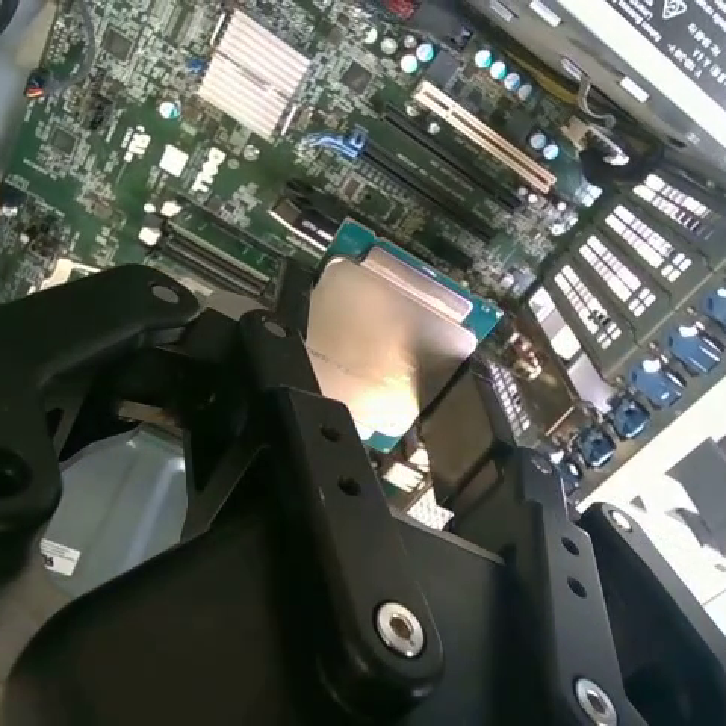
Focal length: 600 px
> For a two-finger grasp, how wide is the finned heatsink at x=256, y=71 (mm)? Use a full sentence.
The width across the finned heatsink at x=256, y=71 works out to 42 millimetres.
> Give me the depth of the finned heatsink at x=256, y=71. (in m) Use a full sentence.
The estimated depth of the finned heatsink at x=256, y=71 from the camera is 0.293 metres.
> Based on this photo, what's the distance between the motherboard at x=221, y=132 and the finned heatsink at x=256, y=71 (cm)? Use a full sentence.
Measured in 3D, the distance from the motherboard at x=221, y=132 to the finned heatsink at x=256, y=71 is 3.7 centimetres.
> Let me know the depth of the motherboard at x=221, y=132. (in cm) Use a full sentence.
Seen from the camera, the motherboard at x=221, y=132 lies at a depth of 31.4 centimetres.
